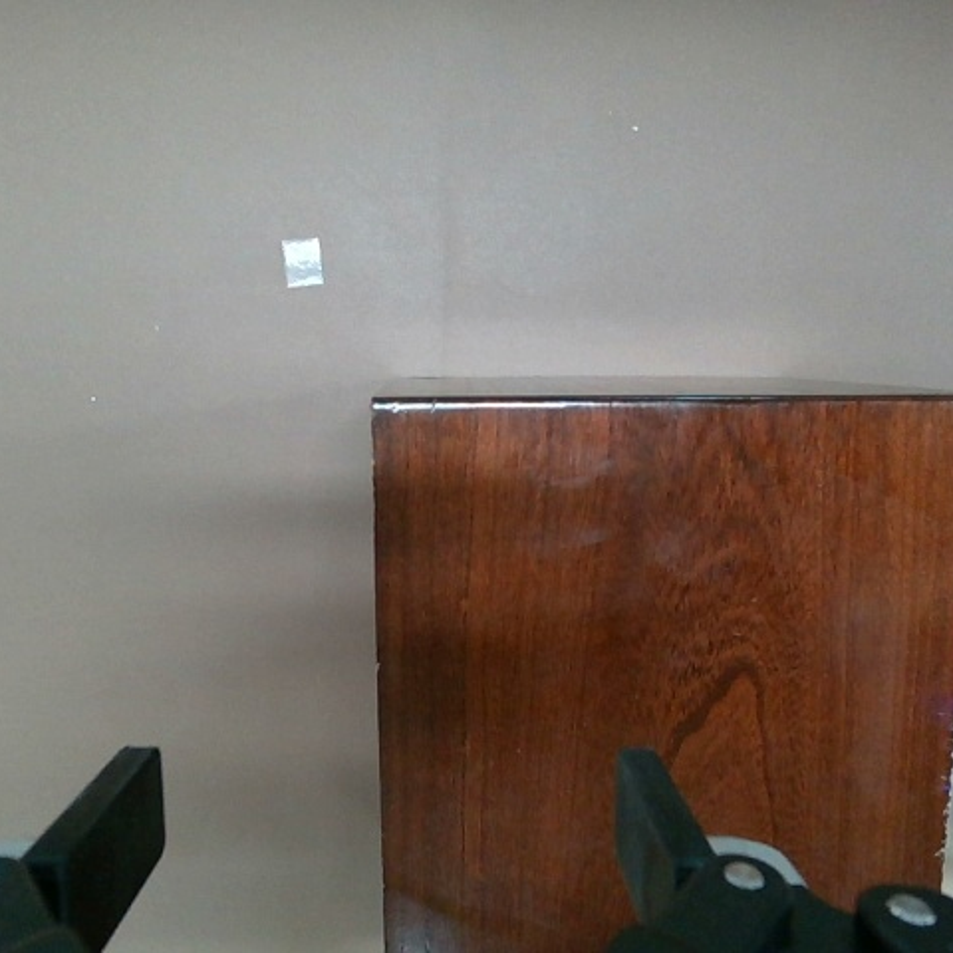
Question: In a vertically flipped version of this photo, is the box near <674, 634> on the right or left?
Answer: right

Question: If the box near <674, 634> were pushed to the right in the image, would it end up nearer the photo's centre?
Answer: no

